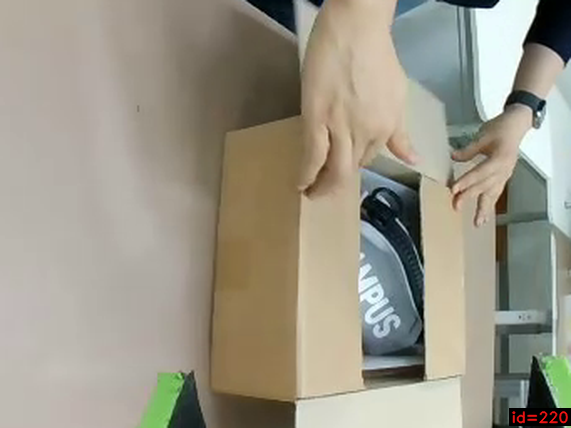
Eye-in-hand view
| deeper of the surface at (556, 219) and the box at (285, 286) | surface at (556, 219) |
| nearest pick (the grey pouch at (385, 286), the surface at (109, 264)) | surface at (109, 264) |
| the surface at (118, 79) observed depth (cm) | 49.7 |
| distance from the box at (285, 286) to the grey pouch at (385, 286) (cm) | 26.9 |
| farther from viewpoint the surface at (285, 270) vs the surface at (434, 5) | surface at (434, 5) |
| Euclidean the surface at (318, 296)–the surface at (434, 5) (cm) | 181.7 |
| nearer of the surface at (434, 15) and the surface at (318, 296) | surface at (318, 296) |
